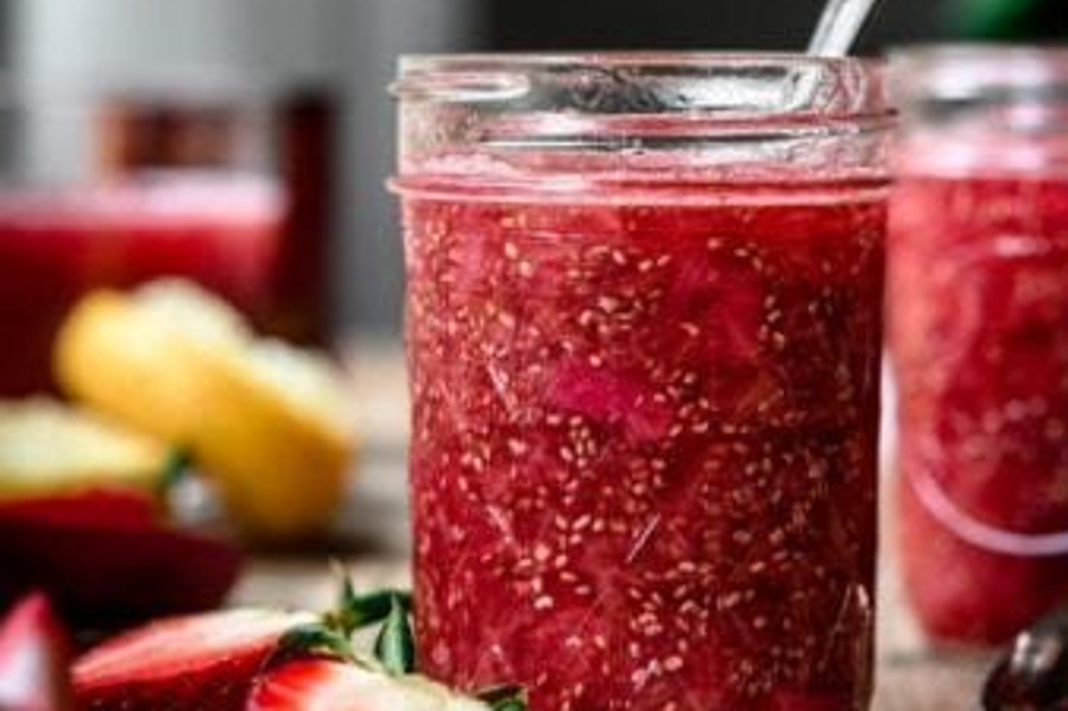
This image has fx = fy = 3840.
farther from camera: the yellow lemon slice seen at (216, 399) or the jar filled with red compote seen at (649, 409)? Return JSON. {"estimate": "yellow lemon slice"}
In this picture, how far from the camera is the spot at pixel (829, 434) (m)? Return JSON. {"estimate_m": 0.520}
Does the spot at pixel (225, 456) fall at a range of less than 0.4 m from the camera? Return JSON. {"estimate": false}
Range to the spot at pixel (794, 74) (m)? Return JSON. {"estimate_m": 0.518}
How far back from the lens is the spot at pixel (181, 330) (m)? Return JSON. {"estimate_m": 0.739}
